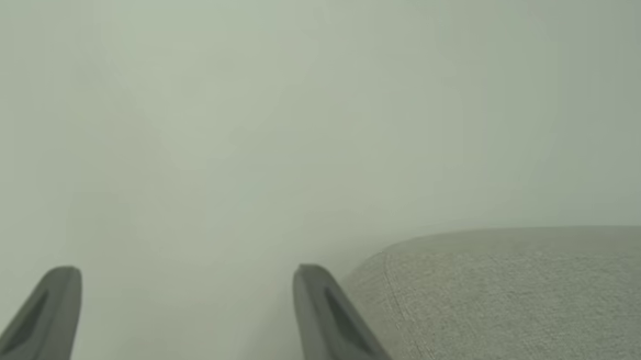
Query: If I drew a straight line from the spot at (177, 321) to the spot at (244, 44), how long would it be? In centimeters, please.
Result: 24.3 cm.
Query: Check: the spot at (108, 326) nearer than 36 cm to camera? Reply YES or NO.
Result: NO.
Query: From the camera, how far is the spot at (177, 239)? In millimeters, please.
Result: 441 mm.
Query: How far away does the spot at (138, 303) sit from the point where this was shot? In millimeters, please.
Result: 455 mm.
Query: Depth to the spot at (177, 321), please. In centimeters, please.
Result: 46.6 cm.
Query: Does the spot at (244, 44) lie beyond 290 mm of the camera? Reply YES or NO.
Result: YES.
